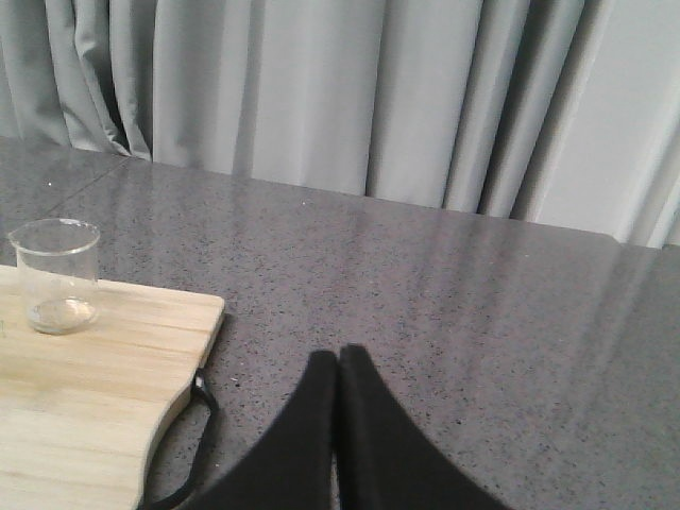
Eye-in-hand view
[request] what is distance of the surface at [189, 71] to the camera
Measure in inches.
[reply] 26.4 inches
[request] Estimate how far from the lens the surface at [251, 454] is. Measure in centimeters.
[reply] 7.5 centimeters
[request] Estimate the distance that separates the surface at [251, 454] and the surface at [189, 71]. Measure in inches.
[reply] 26.5 inches
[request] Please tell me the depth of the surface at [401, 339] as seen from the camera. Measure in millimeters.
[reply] 425 millimeters
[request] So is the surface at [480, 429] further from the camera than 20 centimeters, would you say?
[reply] Yes
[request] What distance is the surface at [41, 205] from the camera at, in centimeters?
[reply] 54.2 centimeters
